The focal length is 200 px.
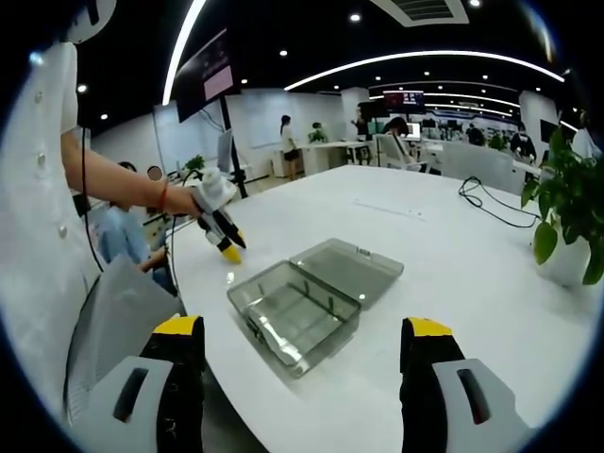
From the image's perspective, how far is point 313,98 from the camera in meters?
5.315

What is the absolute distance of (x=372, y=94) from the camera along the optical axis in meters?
4.976

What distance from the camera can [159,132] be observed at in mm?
3503

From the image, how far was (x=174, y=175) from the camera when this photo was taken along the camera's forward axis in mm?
3145

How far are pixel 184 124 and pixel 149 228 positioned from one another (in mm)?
2687

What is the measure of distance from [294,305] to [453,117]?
22.019 ft

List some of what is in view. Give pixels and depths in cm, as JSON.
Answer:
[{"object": "box", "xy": [293, 312], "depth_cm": 28.1}]

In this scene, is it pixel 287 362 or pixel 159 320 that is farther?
pixel 159 320

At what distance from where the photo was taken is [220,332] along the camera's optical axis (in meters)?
0.256

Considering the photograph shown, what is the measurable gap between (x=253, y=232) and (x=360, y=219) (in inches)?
11.98

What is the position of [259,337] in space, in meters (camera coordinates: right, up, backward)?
(-0.050, -0.125, -0.205)

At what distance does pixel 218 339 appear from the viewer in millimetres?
245

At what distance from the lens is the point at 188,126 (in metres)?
3.866

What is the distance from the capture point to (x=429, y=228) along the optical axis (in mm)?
427

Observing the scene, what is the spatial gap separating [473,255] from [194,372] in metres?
0.476

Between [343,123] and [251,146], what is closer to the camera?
[251,146]

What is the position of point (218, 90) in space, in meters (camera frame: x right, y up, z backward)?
(-0.380, 0.636, -0.681)

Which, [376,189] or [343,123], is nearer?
[376,189]
